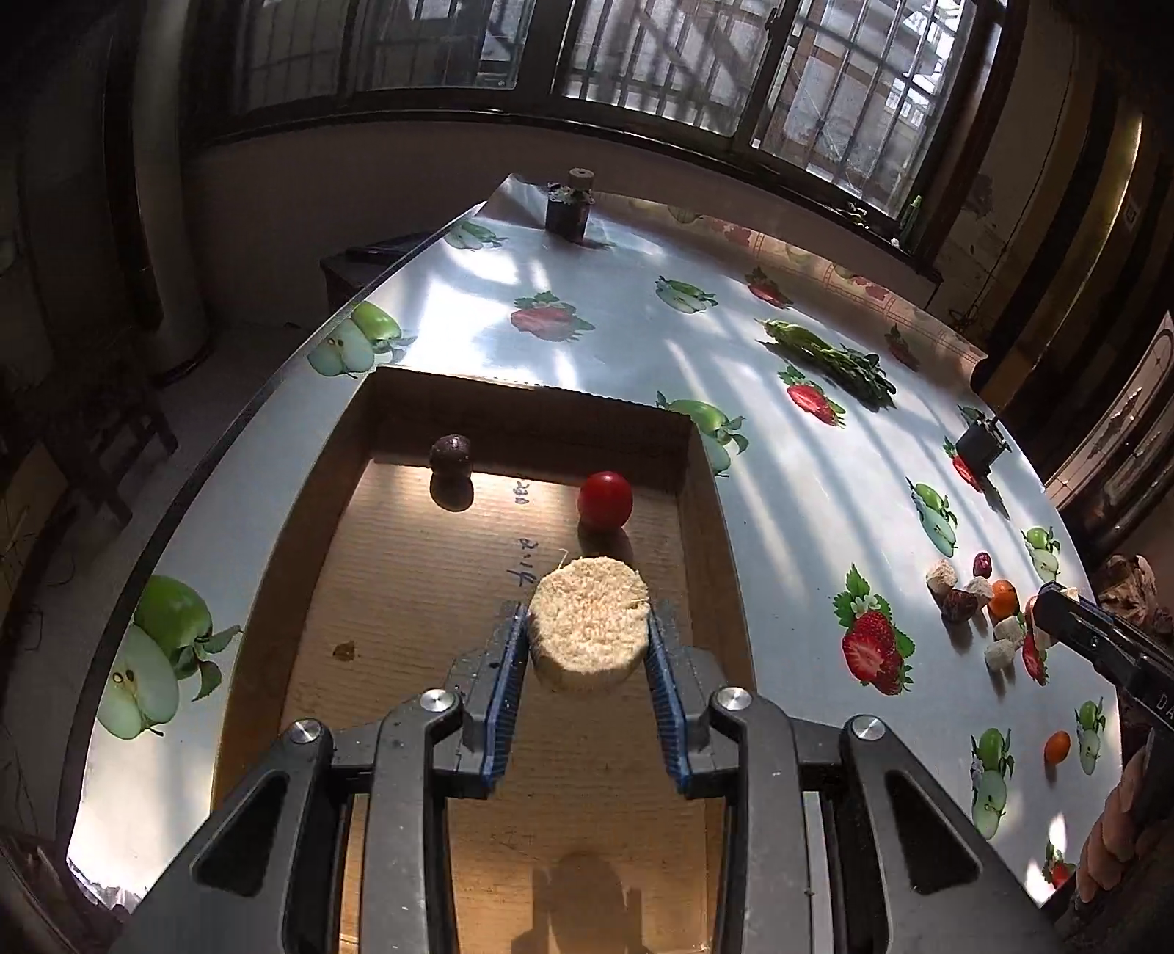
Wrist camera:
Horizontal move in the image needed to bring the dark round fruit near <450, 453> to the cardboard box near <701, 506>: right.
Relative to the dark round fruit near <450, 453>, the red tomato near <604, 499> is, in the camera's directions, 3.2 in right, 1.0 in down and 0.2 in back.
